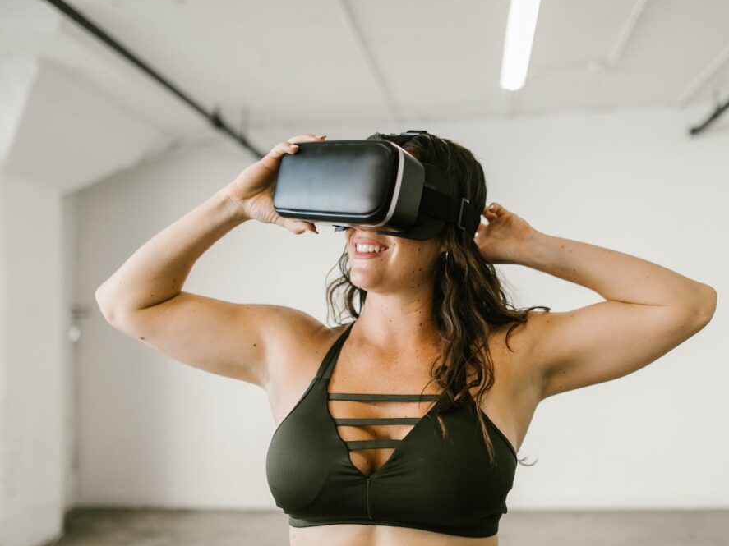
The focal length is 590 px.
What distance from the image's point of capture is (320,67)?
369cm

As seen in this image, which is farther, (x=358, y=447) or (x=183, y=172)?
(x=183, y=172)

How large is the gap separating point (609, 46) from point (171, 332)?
3.17 m

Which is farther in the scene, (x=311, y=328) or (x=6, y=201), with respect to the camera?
(x=6, y=201)

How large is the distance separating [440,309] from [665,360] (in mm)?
3661

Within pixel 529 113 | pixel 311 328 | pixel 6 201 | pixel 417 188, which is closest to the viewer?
pixel 417 188

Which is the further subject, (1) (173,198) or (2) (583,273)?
(1) (173,198)

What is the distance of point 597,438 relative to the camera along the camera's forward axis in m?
4.27

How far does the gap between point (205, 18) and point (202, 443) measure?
317 cm

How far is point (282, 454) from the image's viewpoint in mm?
1052

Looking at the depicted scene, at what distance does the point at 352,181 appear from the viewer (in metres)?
0.87

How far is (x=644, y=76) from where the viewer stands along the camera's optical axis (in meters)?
3.80

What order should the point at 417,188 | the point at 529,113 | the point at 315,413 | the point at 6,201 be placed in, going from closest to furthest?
the point at 417,188, the point at 315,413, the point at 6,201, the point at 529,113

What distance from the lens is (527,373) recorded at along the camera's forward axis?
115 centimetres

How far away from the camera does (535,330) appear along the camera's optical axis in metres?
1.17

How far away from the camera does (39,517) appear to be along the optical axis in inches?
155

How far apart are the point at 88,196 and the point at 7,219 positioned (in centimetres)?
126

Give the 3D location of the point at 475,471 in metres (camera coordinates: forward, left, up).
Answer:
(0.99, -0.19, -0.34)

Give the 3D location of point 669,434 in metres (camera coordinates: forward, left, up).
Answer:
(4.21, -2.27, -1.21)

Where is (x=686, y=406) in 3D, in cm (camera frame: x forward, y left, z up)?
(420, -240, -99)

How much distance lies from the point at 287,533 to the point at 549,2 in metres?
3.65

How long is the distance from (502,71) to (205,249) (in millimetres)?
2616

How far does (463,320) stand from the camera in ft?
4.01
